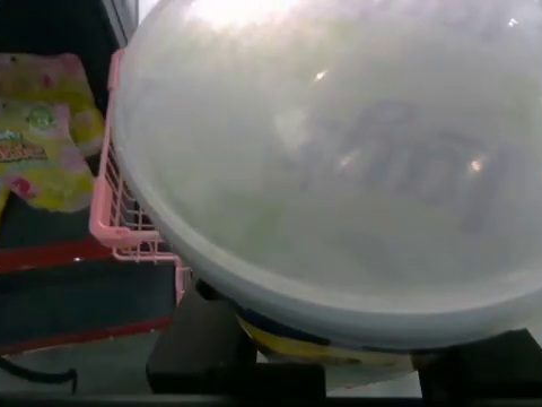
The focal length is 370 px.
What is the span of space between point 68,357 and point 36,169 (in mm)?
633

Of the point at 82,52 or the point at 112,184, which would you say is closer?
the point at 112,184

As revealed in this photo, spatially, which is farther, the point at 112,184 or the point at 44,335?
the point at 44,335

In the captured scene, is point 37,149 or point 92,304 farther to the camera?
point 92,304

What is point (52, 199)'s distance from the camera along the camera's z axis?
2.046 feet

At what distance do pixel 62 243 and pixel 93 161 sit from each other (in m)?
0.145

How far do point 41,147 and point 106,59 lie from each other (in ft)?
0.538

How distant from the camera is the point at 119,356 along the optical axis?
99.9 cm

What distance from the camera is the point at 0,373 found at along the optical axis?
966 mm

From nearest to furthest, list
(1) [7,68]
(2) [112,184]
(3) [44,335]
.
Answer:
(2) [112,184] → (1) [7,68] → (3) [44,335]

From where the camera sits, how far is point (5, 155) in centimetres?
56.2

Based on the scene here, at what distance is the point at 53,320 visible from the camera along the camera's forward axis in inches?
37.91

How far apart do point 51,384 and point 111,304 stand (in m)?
0.238

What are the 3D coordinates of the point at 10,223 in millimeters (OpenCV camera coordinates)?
(-429, 33, 641)

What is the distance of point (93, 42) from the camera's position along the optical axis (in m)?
0.558

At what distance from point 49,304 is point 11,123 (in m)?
0.614

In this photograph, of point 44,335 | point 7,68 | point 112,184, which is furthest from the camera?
point 44,335

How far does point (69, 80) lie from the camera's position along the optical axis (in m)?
0.582

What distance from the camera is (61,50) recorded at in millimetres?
560

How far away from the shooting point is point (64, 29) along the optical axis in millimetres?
538

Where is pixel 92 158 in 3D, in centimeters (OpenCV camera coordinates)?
(-29.7, -7.4, 63.7)

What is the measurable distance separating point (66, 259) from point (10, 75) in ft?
0.975

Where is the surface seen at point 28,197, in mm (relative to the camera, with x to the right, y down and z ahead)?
(-387, -10, 620)
